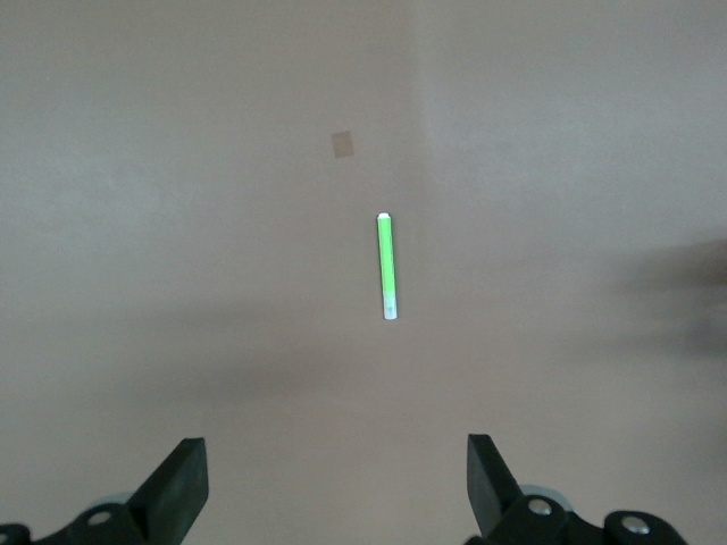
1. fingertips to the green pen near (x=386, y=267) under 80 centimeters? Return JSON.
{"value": true}
